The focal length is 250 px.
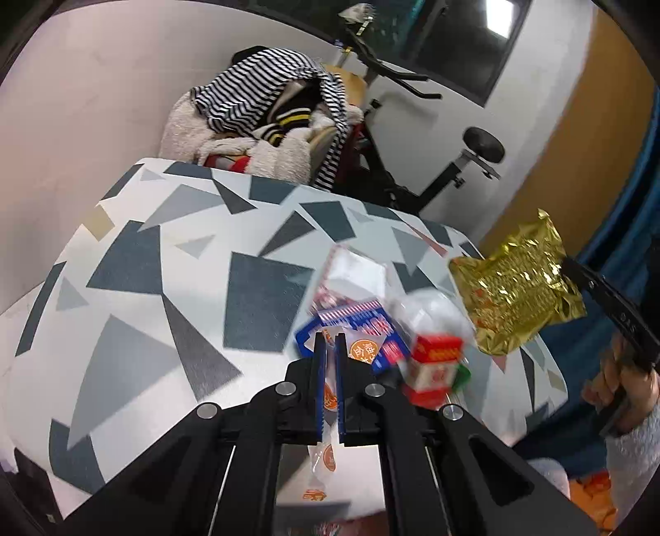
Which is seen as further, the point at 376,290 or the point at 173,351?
the point at 376,290

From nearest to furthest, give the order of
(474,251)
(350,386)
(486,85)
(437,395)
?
(350,386) → (437,395) → (474,251) → (486,85)

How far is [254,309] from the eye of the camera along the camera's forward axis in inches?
11.19

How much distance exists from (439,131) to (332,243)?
1.105m

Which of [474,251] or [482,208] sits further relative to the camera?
[482,208]

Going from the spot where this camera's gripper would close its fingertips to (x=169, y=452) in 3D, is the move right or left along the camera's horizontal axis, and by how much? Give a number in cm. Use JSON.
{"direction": "left", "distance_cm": 4.4}

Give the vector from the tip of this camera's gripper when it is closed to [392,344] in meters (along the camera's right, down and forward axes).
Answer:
(0.070, 0.041, 0.131)

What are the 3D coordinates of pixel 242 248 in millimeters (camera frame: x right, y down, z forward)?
(-123, -37, 348)

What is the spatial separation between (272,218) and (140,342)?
294 mm

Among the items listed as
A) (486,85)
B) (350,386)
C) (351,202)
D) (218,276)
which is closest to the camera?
(350,386)

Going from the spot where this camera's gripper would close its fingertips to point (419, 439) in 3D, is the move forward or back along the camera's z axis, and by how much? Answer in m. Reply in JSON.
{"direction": "back", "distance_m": 0.073}

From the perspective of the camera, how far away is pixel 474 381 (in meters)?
0.311

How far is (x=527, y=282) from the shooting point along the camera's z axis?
195mm

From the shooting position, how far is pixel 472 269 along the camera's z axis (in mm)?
236

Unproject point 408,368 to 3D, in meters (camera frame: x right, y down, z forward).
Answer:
(0.085, 0.099, 0.245)

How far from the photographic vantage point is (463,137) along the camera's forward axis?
2.865 ft

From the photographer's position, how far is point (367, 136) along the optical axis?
1.056m

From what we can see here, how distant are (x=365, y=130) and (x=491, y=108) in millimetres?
685

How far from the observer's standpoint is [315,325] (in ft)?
0.830

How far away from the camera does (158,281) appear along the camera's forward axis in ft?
0.837

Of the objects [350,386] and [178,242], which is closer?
[350,386]

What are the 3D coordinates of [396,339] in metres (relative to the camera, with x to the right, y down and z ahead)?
(0.075, 0.072, 0.269)

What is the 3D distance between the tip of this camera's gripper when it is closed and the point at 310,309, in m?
0.184

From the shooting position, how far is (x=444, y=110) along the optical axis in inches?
39.85

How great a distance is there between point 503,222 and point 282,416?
0.839 meters

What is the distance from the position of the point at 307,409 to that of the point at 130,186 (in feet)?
1.594

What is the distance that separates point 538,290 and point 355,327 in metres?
0.198
